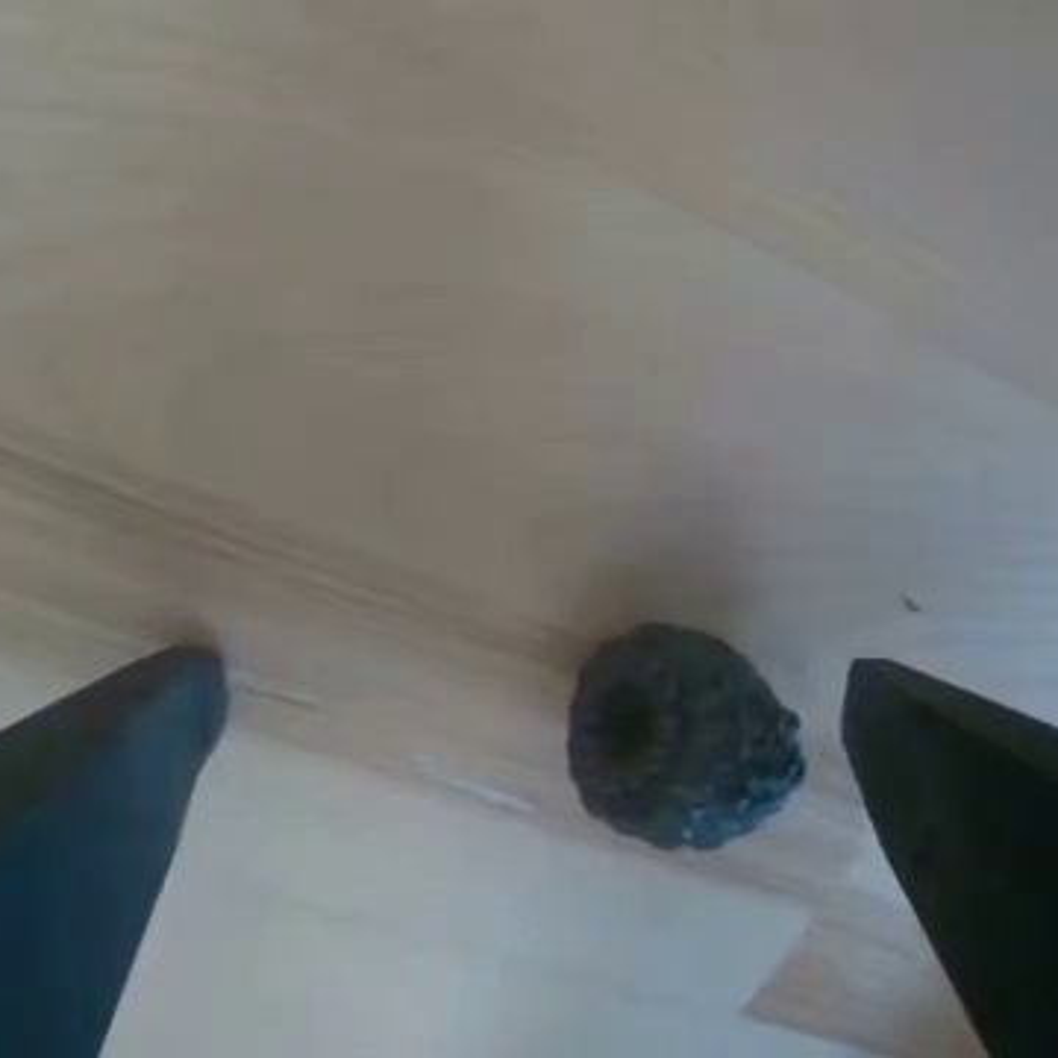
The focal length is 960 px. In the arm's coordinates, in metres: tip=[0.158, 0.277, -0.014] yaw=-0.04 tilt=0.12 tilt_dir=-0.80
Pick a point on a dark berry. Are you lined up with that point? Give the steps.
Dark berry: at (686, 733)
Where the gripper would land: (530, 675)
Error right in the image ≈ 0.015 m
Error up in the image ≈ 0.001 m
Image right, in the arm's axes = (cos(yaw), sin(yaw)) = (cos(-0.04), sin(-0.04)) = (0.999, -0.040)
Image up, in the arm's axes = (-sin(yaw), cos(yaw)) = (0.040, 0.999)
Move = error right * image right + error up * image up = 0.015 * (0.999, -0.040) + 0.001 * (0.040, 0.999) = (0.015, 0.000) m
New position = tip + move = (0.158, 0.277) + (0.015, 0.000) = (0.173, 0.277) m
Length of the move = sqrt(0.015^2 + 0.000^2) = 0.015 m
Lined up (within 0.02 m)? 0.015 < 0.02, so yes
